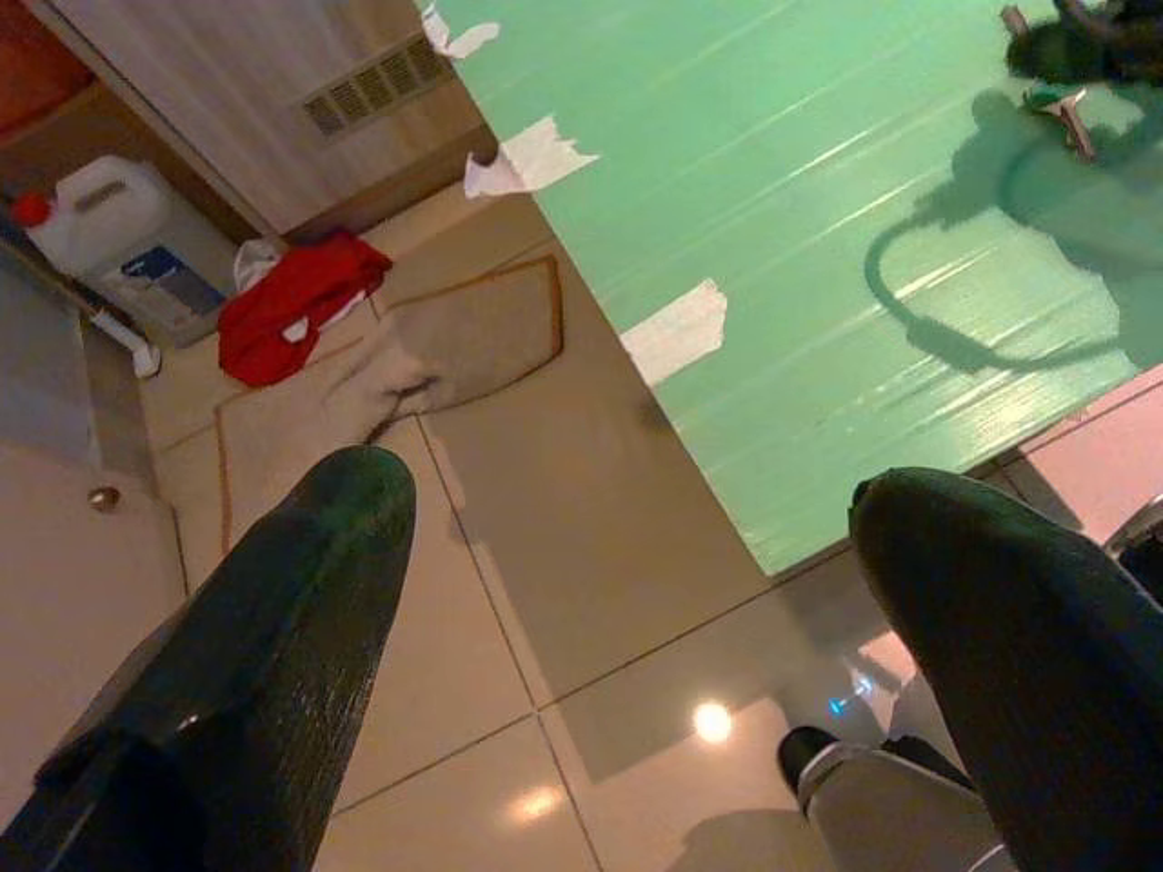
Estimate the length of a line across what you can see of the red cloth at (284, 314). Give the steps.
Physical size ≈ 25.0 cm
Edge pixels: (228, 373), (357, 238)
Apparent size = sqrt((357 - 228)^2 + (373 - 238)^2) = 187 px
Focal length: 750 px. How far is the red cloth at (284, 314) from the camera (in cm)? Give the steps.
Distance from the camera = focal length * physical size / apparent size = 750 * 25.0 / 187 = 100.3 cm
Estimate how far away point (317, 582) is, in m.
0.068
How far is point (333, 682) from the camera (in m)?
0.073
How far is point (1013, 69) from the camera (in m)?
0.337
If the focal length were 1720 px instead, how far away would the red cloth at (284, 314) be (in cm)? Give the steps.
Distance from the camera = focal length * physical size / apparent size = 1720 * 25.0 / 187 = 229.9 cm
